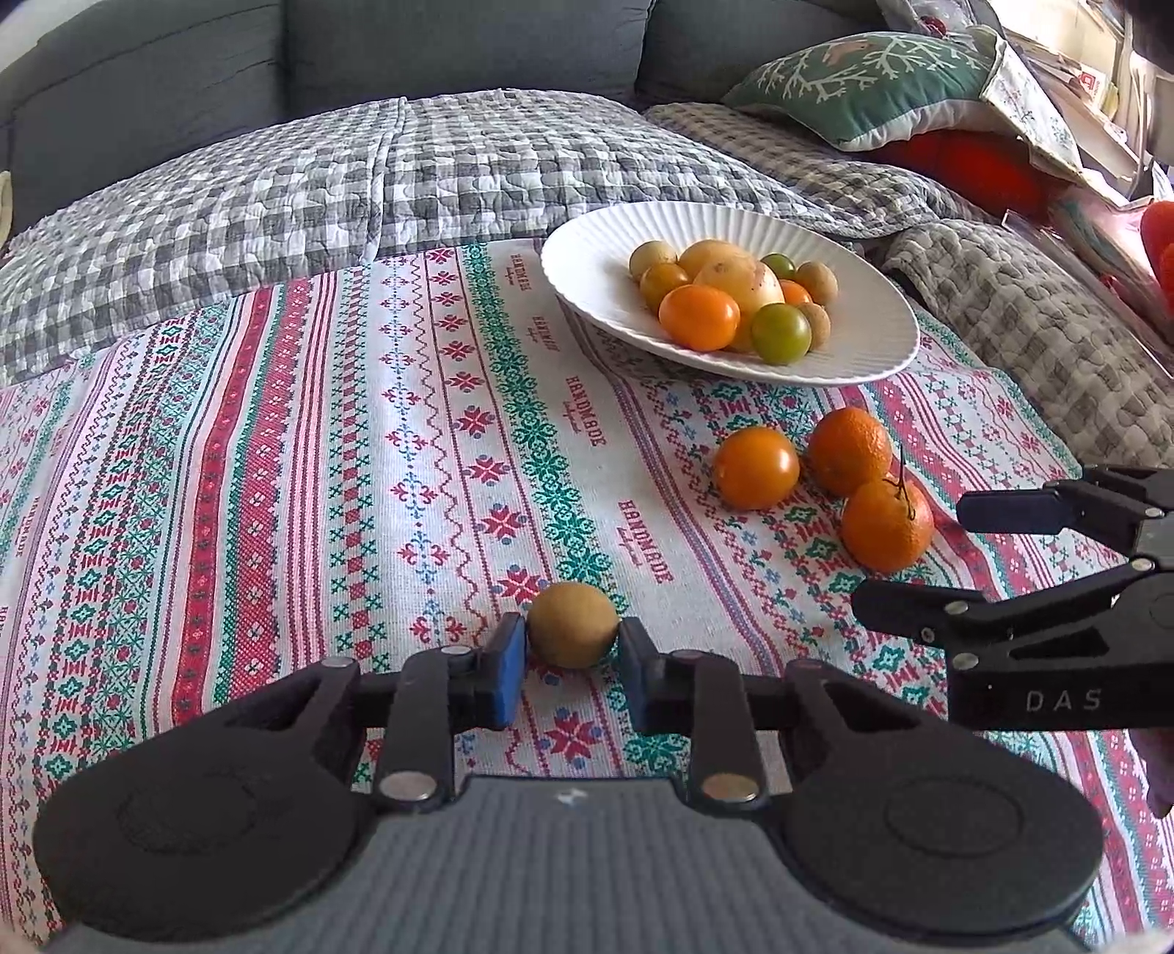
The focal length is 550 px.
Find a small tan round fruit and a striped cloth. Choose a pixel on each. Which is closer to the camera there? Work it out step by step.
Small tan round fruit: pixel (573, 624), depth ≈ 15.0 cm
Striped cloth: pixel (293, 478), depth ≈ 20.7 cm
Comparison: 15.0 < 20.7
Closer to the camera: small tan round fruit
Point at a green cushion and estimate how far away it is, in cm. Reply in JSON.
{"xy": [866, 80], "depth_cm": 38.5}
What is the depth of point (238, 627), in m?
0.166
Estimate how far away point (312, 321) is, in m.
0.292
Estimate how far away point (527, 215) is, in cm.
34.7
